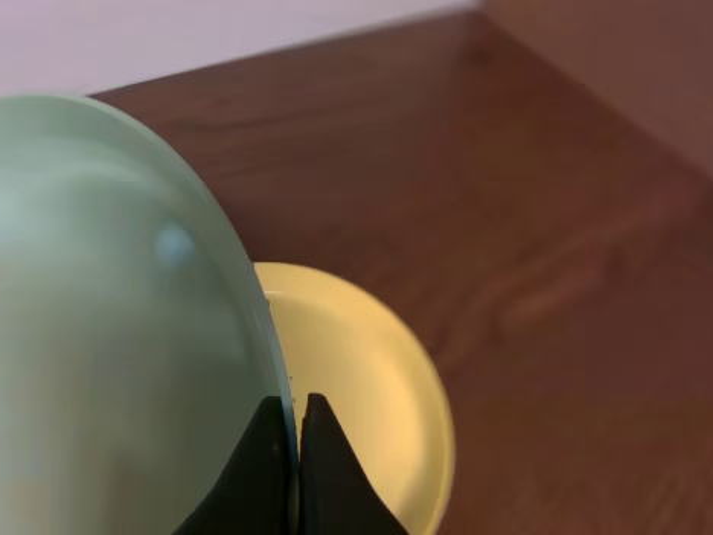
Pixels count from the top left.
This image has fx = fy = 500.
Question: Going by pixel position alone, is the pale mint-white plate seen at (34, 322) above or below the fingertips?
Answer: above

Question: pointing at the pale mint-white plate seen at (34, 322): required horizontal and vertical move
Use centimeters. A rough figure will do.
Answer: 6 cm to the left, 1 cm up

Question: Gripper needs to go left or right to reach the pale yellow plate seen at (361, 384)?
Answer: right

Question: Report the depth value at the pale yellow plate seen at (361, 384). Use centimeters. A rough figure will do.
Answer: about 29 cm

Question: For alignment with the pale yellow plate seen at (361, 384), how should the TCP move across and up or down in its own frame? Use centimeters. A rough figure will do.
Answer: 4 cm to the right, 11 cm down

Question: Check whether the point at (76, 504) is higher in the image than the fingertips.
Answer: no

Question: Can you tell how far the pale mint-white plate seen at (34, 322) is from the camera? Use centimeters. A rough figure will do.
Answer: about 11 cm

